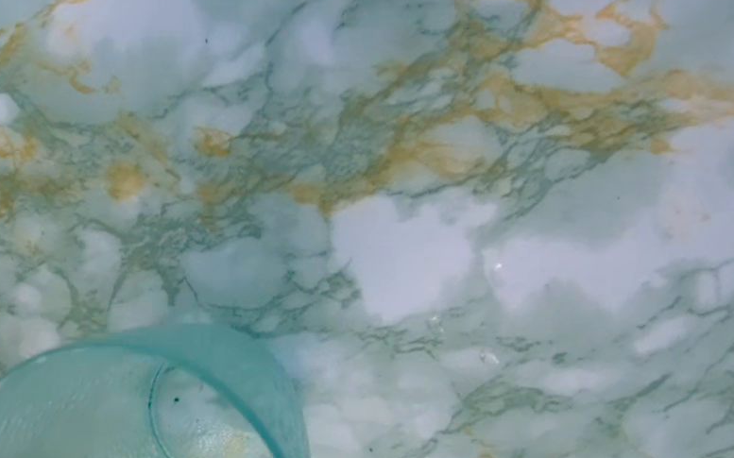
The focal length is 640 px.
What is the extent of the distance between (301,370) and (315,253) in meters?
0.040

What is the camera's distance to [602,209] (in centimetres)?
23.2

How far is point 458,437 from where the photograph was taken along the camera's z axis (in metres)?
0.228

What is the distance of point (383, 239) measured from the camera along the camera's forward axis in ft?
0.751

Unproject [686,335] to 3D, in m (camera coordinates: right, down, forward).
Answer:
(0.101, 0.035, 0.233)

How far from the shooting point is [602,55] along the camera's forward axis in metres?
0.234

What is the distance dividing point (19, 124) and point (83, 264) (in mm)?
55

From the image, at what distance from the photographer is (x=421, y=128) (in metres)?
0.231

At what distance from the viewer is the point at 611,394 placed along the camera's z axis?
23.1cm

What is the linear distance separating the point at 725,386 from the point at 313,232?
0.142 meters

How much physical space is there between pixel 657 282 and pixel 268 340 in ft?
0.421

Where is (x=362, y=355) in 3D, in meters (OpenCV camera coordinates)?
(-0.002, 0.043, 0.227)

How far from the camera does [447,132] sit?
231 millimetres

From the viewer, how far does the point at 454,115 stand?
23.1cm

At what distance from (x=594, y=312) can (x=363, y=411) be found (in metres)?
0.082

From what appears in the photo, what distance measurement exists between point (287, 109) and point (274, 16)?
0.096ft

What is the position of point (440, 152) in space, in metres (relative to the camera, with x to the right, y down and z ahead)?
(0.023, -0.022, 0.231)

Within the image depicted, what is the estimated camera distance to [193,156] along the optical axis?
0.743 ft
